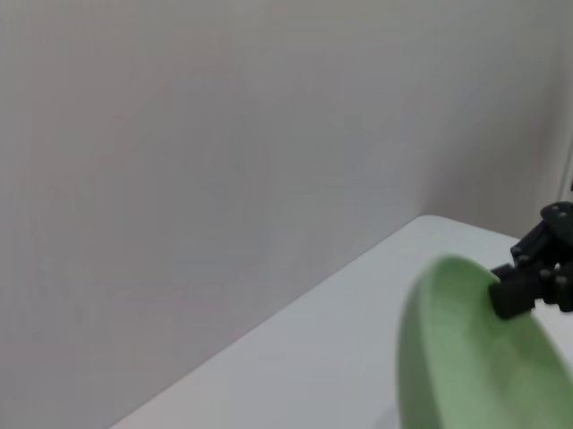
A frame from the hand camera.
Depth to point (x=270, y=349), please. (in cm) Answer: The camera is 47.5 cm from point (x=270, y=349).
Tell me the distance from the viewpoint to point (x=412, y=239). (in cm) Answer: I'd say 64.7 cm.
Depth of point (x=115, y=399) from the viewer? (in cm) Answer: Roughly 40.5 cm.
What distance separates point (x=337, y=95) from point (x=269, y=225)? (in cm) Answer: About 13.3 cm apart.
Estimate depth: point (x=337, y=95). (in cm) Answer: The depth is 49.2 cm.
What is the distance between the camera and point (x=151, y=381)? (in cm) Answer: Somewhere near 42.6 cm.
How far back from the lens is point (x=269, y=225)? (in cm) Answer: Its depth is about 47.6 cm.
